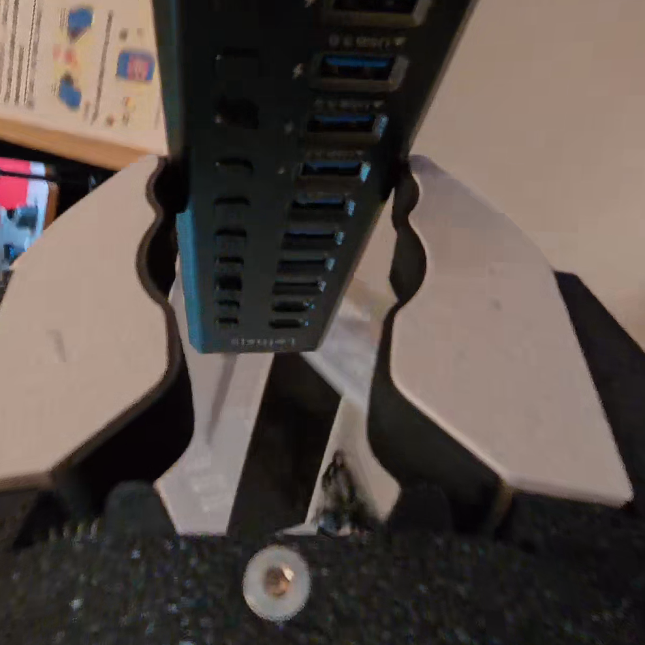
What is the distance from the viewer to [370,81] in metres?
0.09

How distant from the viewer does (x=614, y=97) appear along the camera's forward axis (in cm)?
27.2

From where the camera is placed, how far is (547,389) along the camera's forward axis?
0.08 meters

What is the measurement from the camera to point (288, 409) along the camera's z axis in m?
0.48

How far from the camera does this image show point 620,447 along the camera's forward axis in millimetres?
72

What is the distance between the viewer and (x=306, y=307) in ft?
0.54
